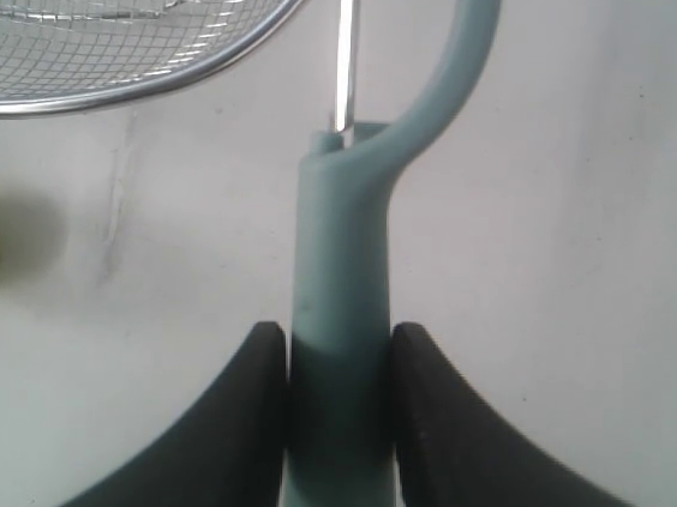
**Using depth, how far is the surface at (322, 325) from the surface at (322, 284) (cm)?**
0.7 cm

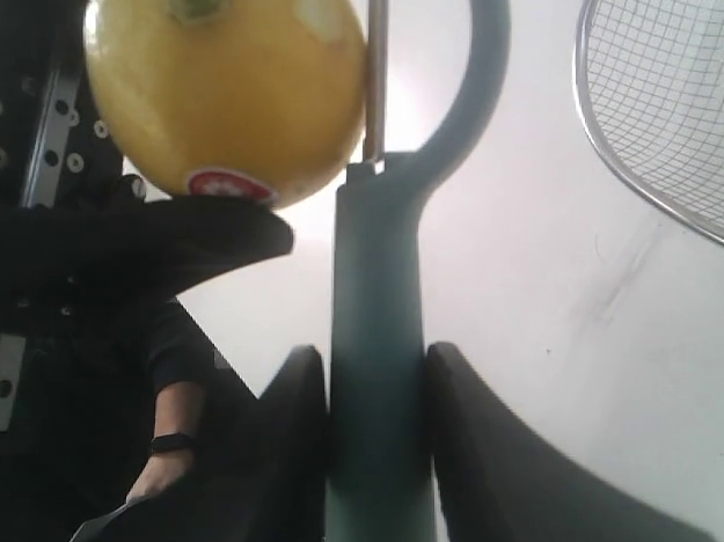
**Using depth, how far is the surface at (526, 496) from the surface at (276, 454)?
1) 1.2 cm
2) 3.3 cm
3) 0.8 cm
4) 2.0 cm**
2

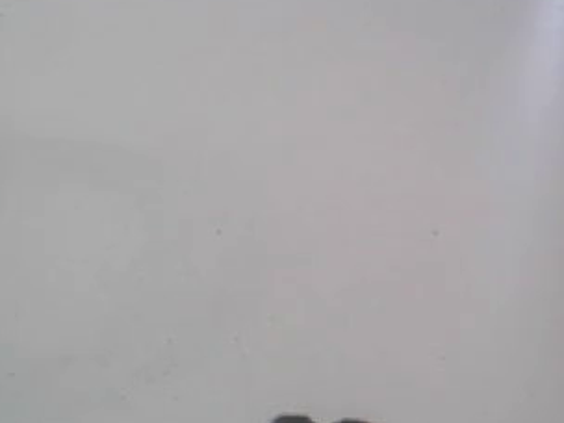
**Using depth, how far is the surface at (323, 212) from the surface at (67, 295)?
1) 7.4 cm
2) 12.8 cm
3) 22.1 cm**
2

